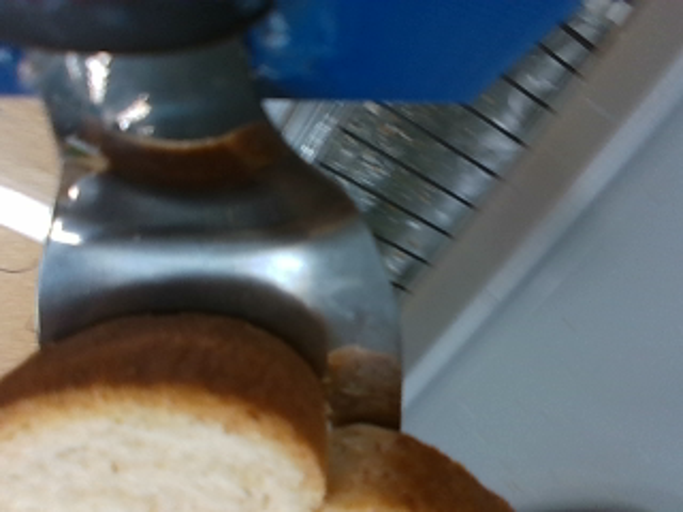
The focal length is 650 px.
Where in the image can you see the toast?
(161, 427)

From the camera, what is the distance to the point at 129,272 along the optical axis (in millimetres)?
74

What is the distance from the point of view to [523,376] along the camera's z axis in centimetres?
20.3

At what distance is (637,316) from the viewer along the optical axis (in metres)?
0.195

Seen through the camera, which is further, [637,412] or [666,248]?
[637,412]

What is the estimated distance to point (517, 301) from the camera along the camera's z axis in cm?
18.8

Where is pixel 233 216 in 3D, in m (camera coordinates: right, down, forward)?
(-0.014, -0.004, 0.075)

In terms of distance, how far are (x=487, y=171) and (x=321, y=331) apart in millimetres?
257

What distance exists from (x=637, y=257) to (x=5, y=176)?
1.219 feet

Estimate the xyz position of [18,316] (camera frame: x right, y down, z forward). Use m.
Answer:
(-0.237, 0.045, 0.468)

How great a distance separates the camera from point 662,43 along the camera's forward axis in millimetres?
162

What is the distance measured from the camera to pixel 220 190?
75 millimetres

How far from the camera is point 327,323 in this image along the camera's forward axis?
0.081m

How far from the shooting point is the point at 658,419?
0.222 meters

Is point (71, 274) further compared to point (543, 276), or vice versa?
point (543, 276)

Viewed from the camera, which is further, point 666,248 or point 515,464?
point 515,464

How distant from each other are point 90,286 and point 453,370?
0.470 ft
